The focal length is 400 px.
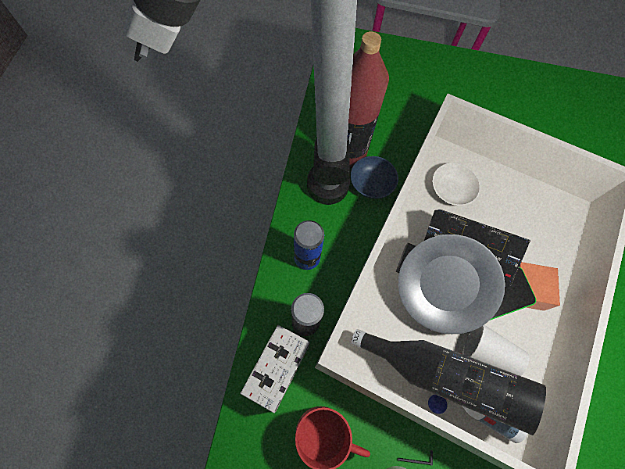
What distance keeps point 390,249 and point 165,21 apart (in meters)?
0.563

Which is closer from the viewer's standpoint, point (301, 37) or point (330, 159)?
point (330, 159)

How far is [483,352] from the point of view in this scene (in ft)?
2.257

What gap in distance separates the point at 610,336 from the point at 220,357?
1.097m

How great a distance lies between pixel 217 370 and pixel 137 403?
27.3cm

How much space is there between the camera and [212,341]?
1387 millimetres

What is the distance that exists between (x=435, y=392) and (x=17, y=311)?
1449 mm

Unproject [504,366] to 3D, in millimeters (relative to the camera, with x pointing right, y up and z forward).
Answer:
(331, -228, 689)

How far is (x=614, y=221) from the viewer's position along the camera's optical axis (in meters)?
0.756

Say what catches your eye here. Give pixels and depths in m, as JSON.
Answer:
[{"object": "can", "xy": [306, 313], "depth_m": 0.635}, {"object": "ball", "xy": [437, 404], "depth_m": 0.686}, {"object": "bowl", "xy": [374, 177], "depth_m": 0.881}]

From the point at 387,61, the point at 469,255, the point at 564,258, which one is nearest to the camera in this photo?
the point at 469,255

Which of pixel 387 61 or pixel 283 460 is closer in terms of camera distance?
pixel 283 460

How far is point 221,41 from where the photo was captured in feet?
6.223

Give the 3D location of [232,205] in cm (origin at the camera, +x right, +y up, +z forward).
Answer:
(-31.8, 11.6, 158.3)

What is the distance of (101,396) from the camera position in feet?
4.297

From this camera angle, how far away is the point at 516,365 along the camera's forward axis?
0.686m

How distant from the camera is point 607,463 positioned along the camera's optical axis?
693mm

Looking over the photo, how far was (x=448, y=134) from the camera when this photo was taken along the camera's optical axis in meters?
0.905
